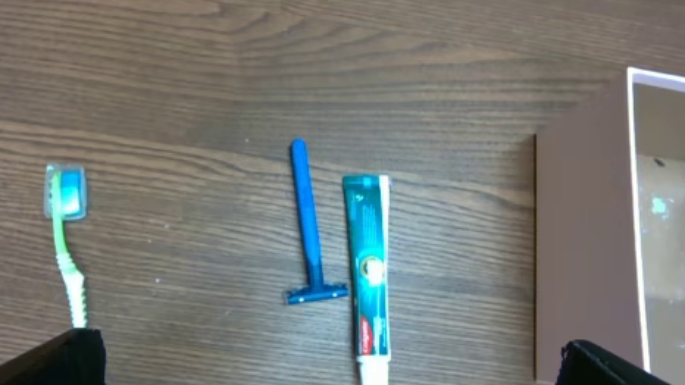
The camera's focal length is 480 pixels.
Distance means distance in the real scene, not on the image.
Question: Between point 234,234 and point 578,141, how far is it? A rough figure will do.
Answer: Roughly 24 cm in a straight line.

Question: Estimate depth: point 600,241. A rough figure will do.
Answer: About 28 cm.

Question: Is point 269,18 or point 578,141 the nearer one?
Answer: It looks like point 578,141 is nearer.

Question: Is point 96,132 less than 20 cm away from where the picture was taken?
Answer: no

